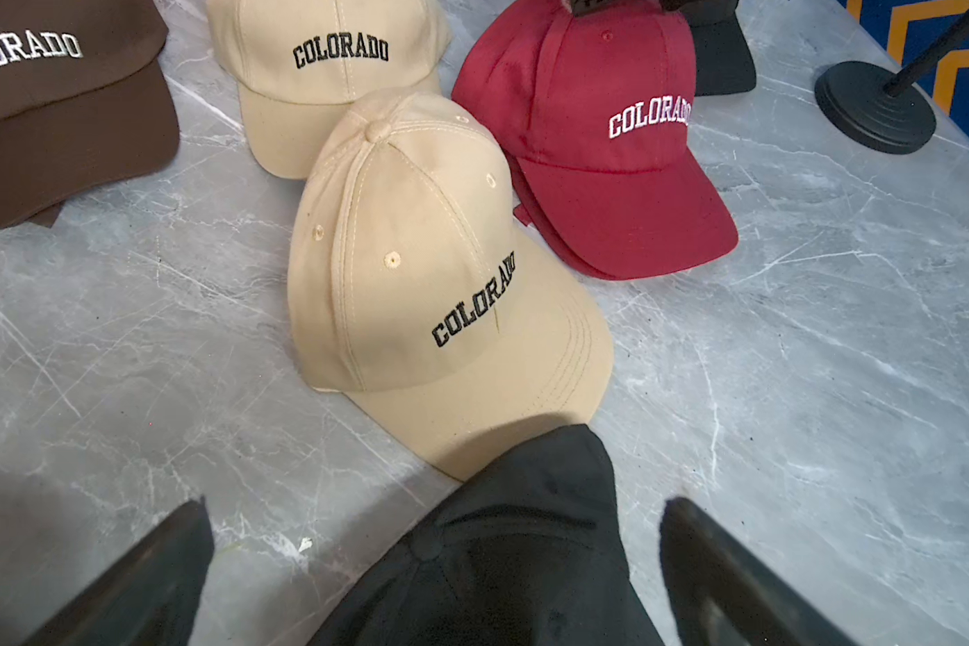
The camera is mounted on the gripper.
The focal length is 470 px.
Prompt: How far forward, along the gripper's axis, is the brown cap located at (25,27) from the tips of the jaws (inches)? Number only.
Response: 11.6

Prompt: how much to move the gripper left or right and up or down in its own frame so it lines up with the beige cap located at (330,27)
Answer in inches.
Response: 3.4 to the left and 2.9 up

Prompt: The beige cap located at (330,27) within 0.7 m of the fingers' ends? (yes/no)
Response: Yes

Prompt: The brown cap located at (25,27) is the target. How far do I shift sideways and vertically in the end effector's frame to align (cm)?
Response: 28.7 to the left and 7.7 up

